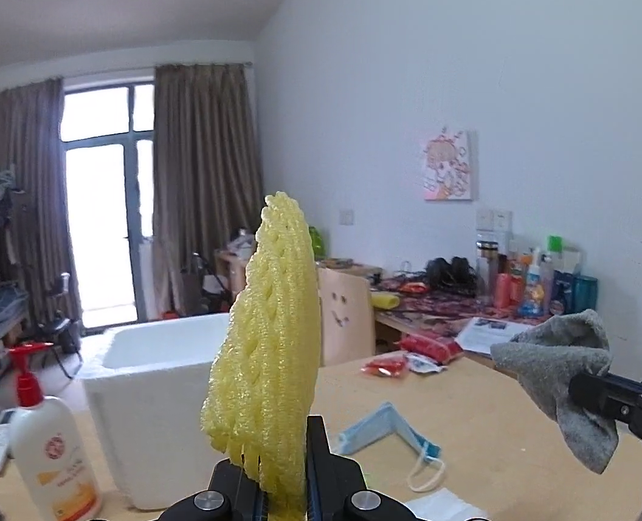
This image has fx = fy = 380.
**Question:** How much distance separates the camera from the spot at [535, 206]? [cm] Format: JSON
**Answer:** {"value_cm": 118.1}

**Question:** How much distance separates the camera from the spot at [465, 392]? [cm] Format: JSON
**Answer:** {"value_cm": 57.7}

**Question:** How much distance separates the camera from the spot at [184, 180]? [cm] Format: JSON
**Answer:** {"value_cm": 349.0}

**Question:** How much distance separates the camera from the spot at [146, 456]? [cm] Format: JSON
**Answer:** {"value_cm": 28.9}

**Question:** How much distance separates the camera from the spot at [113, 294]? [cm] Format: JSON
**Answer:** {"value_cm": 343.5}

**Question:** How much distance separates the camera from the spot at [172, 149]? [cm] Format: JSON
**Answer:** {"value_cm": 342.9}

